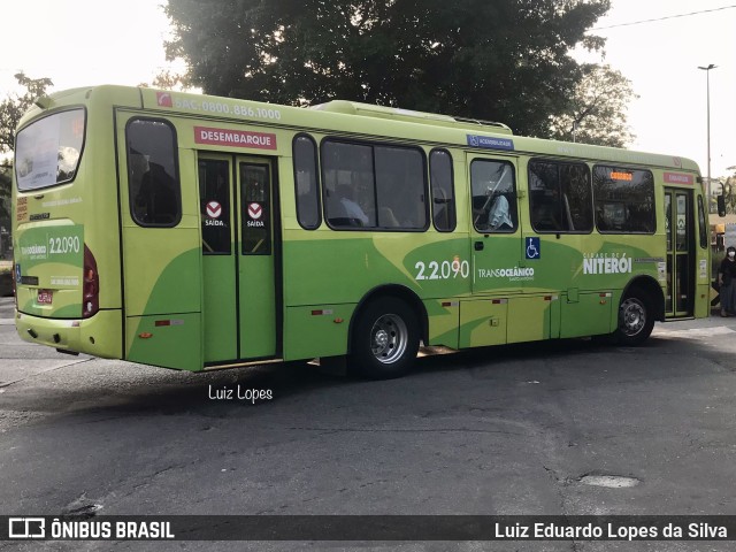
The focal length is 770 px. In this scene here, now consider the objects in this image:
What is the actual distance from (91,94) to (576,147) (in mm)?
7449

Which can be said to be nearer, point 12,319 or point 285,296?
point 285,296

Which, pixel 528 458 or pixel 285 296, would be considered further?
pixel 285 296

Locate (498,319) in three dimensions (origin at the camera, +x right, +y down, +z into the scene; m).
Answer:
(1.81, 0.60, 10.72)

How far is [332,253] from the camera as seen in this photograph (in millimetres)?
8938

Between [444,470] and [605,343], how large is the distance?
8406 mm

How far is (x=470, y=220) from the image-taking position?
10.4 metres

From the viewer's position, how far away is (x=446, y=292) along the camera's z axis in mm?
10094

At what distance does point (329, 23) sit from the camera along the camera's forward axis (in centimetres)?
2038

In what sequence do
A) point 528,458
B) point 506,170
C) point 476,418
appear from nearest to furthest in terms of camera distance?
point 528,458 → point 476,418 → point 506,170

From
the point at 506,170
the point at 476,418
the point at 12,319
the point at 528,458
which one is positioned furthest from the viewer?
the point at 12,319

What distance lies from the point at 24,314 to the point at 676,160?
10.9 m

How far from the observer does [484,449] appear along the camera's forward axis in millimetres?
6262

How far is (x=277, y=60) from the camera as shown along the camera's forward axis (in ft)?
70.9

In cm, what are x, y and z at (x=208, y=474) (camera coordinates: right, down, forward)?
(-116, 144, 563)

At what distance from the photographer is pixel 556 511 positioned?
4.83 metres

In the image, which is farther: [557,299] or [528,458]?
[557,299]

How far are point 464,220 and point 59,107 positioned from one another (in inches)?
204

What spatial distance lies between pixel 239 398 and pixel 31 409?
2.13 meters

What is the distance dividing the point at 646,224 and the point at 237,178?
25.4 feet

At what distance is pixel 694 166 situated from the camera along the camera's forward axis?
14.1 m

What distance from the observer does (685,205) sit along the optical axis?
45.5 feet

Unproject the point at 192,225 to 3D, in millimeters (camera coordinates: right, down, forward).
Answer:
(-1765, -503, 7789)
